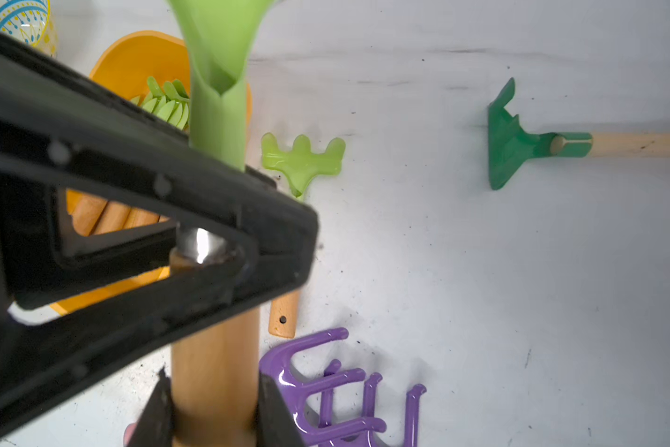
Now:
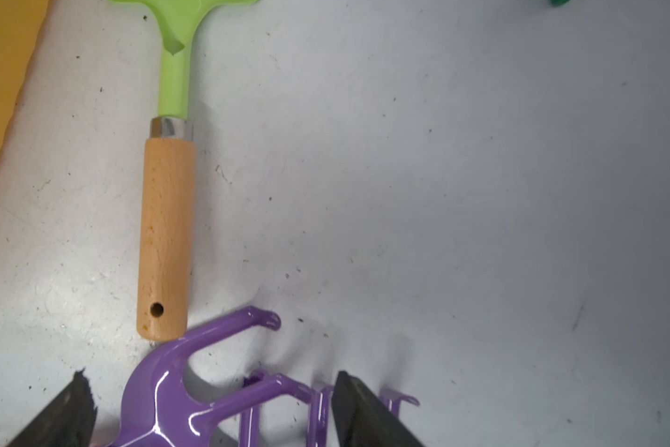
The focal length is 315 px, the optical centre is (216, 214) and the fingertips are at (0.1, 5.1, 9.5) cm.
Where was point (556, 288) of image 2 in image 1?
[512, 340]
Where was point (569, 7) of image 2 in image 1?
[501, 192]
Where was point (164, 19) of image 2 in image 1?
[290, 178]
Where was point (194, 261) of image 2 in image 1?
[298, 301]
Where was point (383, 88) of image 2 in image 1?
[403, 221]
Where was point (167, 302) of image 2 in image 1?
[288, 316]
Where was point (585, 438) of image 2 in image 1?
[542, 440]
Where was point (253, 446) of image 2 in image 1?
[328, 414]
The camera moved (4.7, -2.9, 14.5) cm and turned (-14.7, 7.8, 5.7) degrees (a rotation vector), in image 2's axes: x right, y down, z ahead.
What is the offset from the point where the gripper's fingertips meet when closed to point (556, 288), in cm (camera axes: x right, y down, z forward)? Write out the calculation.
In image 1: (512, 340)
Lens distortion: small
With the camera's turn undone = (512, 340) rotated by (14.7, -7.8, -5.7) degrees = (434, 222)
Parallax in x = 434 - 556 = -122 px
Pixels from centre = 434 - 216 = 218 px
Depth = (focal length * move right - pixels from centre * move ahead) / parallax = (315 * 4.7 - 218 * 14.5) / (-122) = (1480.5 - 3161) / (-122) = -1680.5 / (-122) = 13.8 cm
Right of the camera ~ 15.0 cm
Down from the camera ~ 3.0 cm
From the fingertips = (right, down, depth) - fingertips = (15.0, 3.0, 13.8) - (0.1, 5.1, 9.5) = (14.9, -2.1, 4.3) cm
Is that point where the fingertips would close? no
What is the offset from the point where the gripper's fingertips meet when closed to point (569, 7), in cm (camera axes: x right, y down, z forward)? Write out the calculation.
In image 1: (501, 192)
Lens distortion: small
With the camera's turn undone = (501, 192) rotated by (14.7, -7.8, -5.7) degrees = (438, 89)
Parallax in x = 438 - 569 = -131 px
Pixels from centre = 438 - 216 = 222 px
Depth = (focal length * move right - pixels from centre * move ahead) / parallax = (315 * 4.7 - 222 * 14.5) / (-131) = (1480.5 - 3219) / (-131) = -1738.5 / (-131) = 13.3 cm
Right of the camera ~ 15.0 cm
Down from the camera ~ -8.2 cm
From the fingertips = (right, down, depth) - fingertips = (15.0, -8.2, 13.3) - (0.1, 5.1, 9.5) = (14.9, -13.3, 3.8) cm
Is that point where the fingertips would close? no
